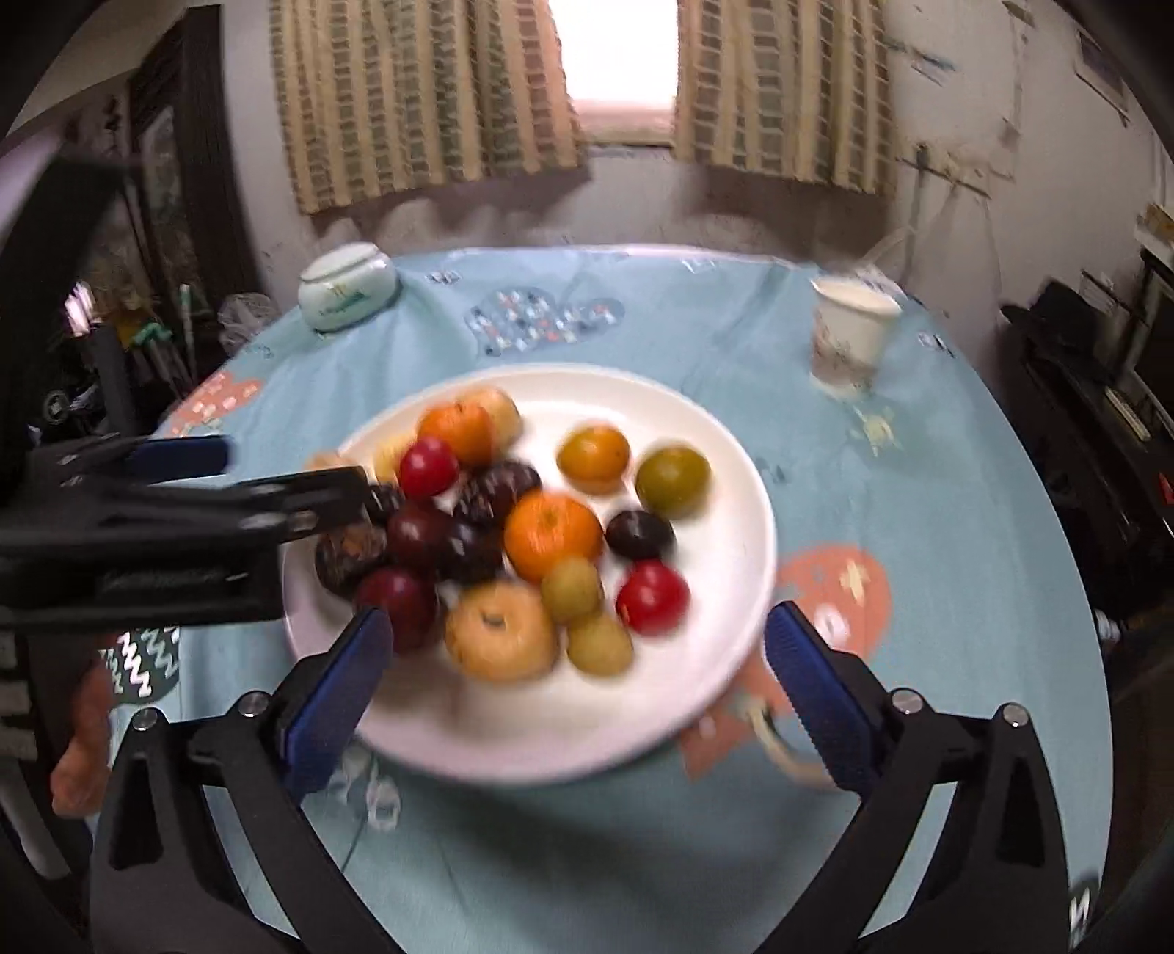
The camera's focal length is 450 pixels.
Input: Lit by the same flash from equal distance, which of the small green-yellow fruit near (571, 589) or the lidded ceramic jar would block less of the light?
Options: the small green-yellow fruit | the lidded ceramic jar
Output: the small green-yellow fruit
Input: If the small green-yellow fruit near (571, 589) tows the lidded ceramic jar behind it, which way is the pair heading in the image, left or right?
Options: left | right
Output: right
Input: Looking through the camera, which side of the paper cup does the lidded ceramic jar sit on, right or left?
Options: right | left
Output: left
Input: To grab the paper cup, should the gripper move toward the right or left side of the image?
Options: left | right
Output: right
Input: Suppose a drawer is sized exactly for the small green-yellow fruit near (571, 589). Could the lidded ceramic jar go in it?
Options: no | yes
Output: no
